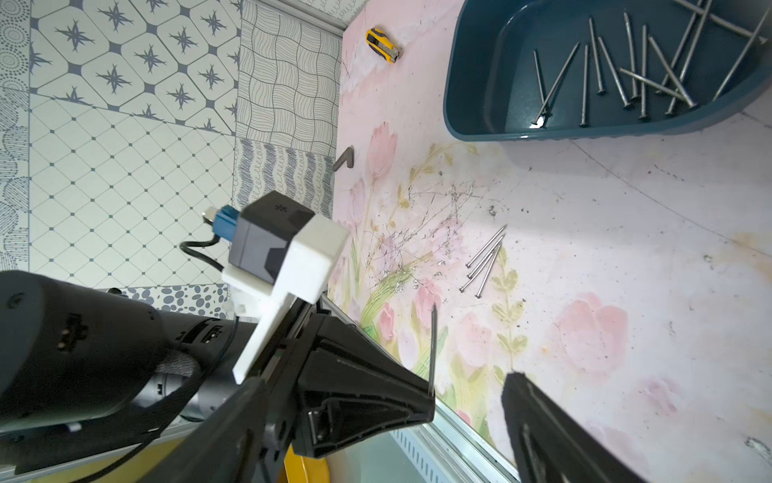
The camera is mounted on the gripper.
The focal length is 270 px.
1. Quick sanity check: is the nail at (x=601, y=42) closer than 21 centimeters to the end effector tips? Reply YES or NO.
NO.
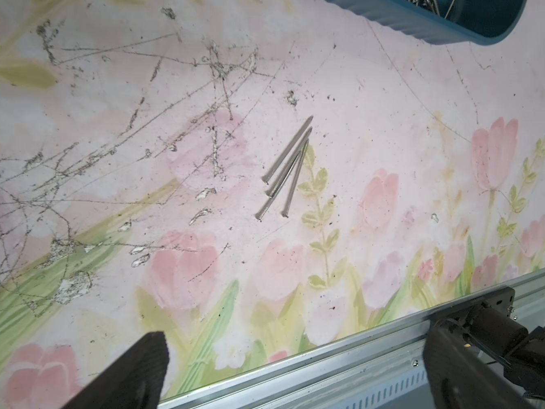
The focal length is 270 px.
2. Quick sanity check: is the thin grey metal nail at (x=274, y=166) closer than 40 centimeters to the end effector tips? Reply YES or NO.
YES.
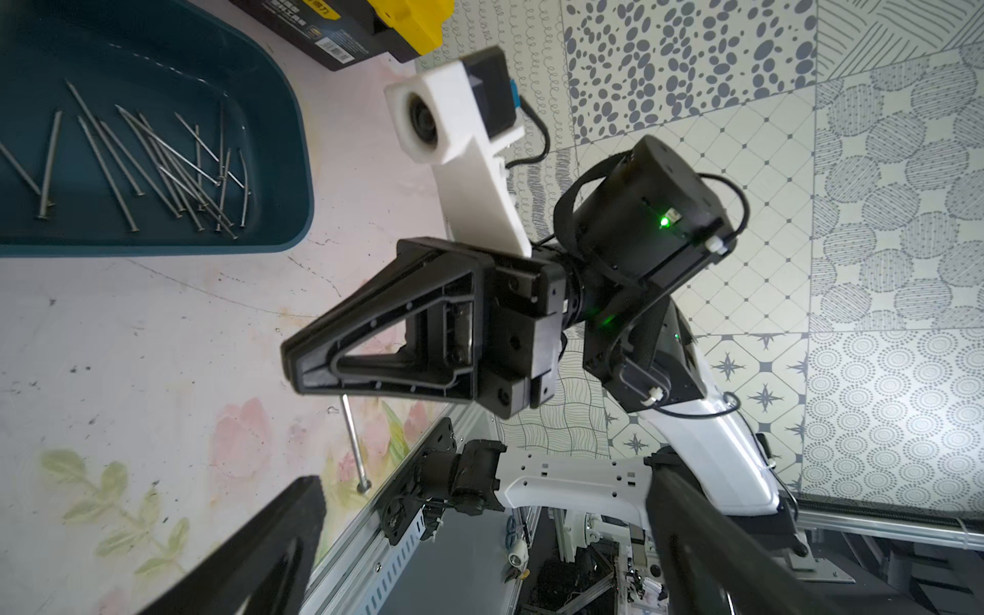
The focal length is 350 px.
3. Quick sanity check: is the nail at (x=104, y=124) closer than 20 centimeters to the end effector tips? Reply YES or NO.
NO.
